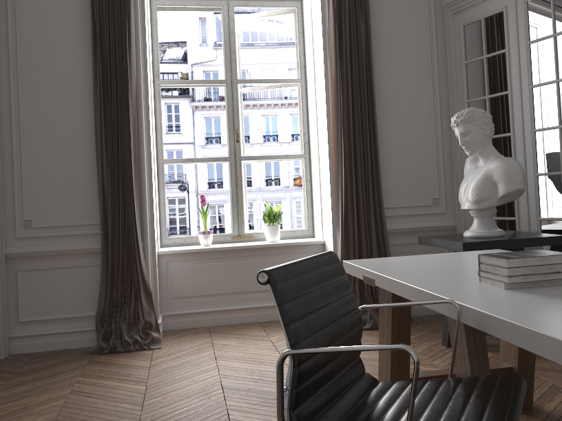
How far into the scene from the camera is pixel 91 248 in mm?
4875

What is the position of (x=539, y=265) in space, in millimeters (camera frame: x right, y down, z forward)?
(884, 190, 2060)

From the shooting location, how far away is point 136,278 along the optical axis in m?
4.83

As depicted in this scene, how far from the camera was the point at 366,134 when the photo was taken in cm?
512

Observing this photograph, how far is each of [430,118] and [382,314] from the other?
294 centimetres

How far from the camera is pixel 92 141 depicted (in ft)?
16.1

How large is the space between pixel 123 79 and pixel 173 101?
365 centimetres

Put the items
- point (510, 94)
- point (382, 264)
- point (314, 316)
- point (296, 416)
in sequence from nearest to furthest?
1. point (296, 416)
2. point (314, 316)
3. point (382, 264)
4. point (510, 94)

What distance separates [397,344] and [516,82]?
3.86 m

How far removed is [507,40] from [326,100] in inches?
60.6

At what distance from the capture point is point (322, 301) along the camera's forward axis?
1.70m

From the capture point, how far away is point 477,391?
64.9 inches

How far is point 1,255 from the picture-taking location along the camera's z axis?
4.70 meters

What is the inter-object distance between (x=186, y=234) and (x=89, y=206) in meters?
3.64

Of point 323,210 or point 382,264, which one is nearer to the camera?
point 382,264

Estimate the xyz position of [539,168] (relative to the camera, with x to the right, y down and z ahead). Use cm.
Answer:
(194, -31, 448)

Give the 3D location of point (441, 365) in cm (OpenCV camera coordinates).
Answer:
(100, 97, 381)

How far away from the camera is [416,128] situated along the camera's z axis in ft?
17.5

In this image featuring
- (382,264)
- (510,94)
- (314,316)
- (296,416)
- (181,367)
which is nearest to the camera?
(296,416)

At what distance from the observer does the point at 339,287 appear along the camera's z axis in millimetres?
1844

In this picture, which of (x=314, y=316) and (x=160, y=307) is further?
(x=160, y=307)

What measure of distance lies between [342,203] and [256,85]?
4.07 metres

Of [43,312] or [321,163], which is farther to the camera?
[321,163]
